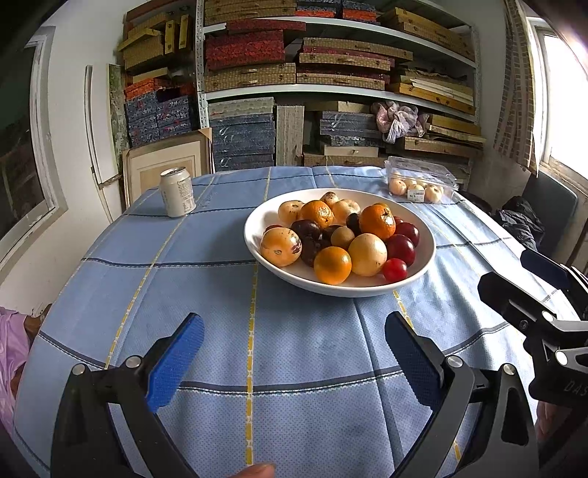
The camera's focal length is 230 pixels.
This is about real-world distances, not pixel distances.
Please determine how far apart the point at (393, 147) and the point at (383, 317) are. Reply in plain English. That's roughly 137.4 cm.
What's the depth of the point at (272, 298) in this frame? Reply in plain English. Approximately 23.7 cm.
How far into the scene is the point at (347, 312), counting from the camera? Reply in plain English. 21.8 cm from the camera.
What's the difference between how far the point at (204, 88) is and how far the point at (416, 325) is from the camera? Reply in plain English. The point at (204, 88) sits 78.0 cm further back.
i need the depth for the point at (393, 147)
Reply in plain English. Roughly 124.6 cm.
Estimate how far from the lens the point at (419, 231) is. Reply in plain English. 29.1 cm from the camera.
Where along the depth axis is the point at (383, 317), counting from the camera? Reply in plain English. I'd say 21.0 cm.
